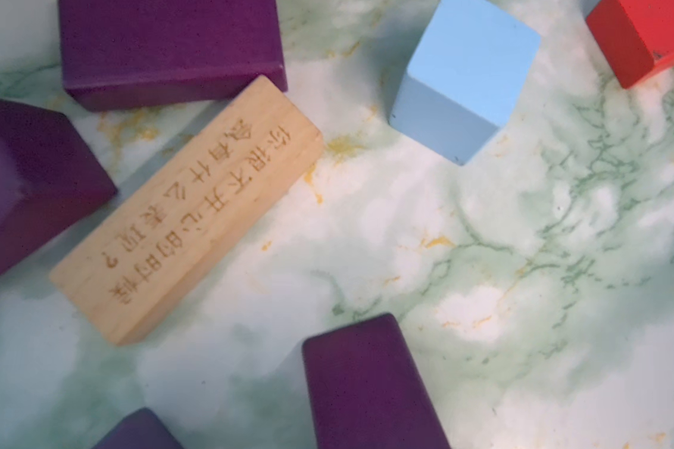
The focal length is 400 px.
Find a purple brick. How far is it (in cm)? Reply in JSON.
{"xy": [167, 43], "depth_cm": 11.4}
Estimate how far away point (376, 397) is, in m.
0.101
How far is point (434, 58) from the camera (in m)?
0.106
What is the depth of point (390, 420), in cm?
9.7
